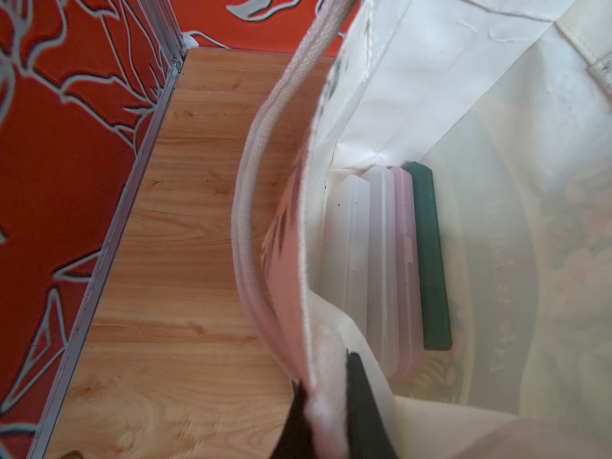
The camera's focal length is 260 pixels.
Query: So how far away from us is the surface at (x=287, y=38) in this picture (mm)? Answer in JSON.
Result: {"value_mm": 477}
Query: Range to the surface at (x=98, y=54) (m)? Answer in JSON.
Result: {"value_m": 0.351}
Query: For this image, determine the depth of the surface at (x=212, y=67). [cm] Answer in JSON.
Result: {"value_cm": 46.6}
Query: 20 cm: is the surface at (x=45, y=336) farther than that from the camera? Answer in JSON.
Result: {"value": true}
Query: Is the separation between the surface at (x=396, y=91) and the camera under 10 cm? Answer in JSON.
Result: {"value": false}
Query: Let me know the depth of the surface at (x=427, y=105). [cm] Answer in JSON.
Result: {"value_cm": 20.4}
